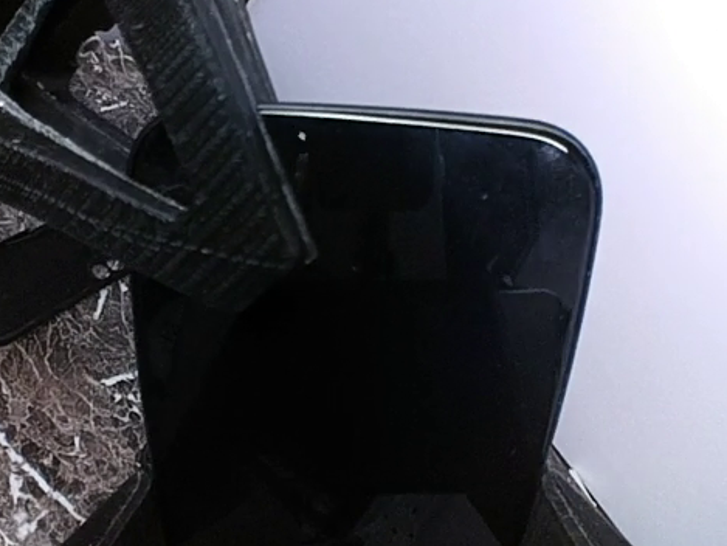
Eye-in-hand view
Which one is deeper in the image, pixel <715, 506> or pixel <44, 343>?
Seen from the camera, of pixel <44, 343> and pixel <715, 506> the further one is pixel <715, 506>.
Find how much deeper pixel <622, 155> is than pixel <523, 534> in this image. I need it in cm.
Measured from the camera, pixel <622, 155> sits behind pixel <523, 534> by 41.8cm.
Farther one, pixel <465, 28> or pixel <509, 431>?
Of pixel <465, 28> and pixel <509, 431>, the one sitting further away is pixel <465, 28>.
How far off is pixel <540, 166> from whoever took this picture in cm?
The distance between the lens and pixel <540, 166> is 7.3cm.
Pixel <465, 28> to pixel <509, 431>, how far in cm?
A string stretched from pixel <465, 28> to pixel <509, 431> would measure 57.8cm.
